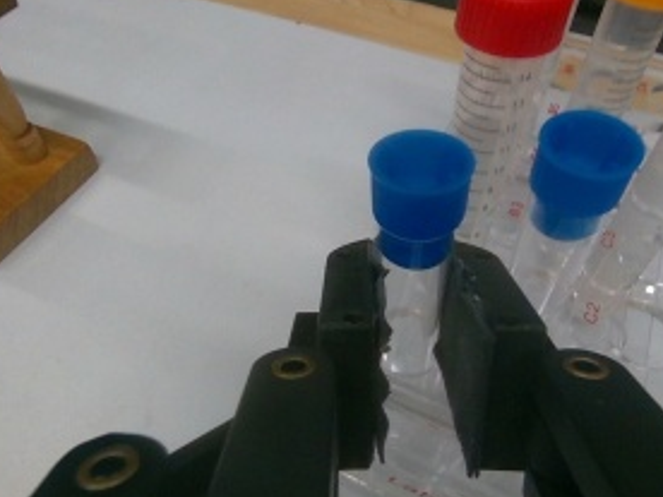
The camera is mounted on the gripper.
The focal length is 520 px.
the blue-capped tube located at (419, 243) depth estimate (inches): 2.8
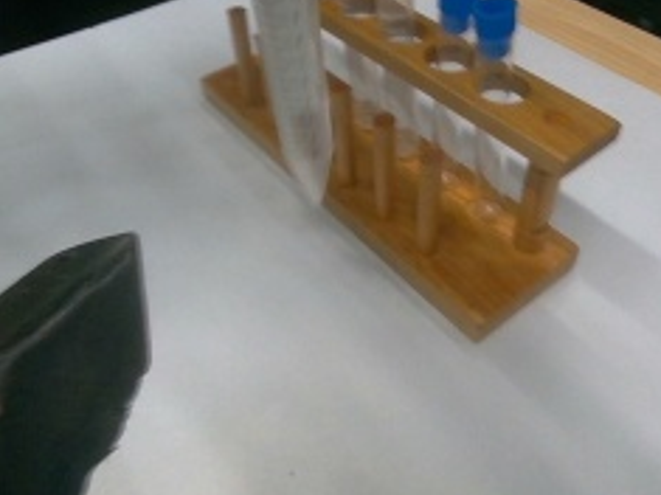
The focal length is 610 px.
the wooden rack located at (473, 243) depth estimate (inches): 11.1
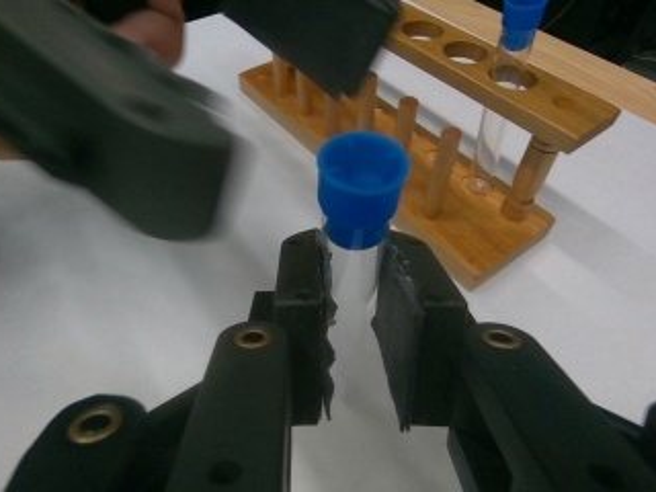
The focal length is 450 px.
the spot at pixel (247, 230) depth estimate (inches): 10.4
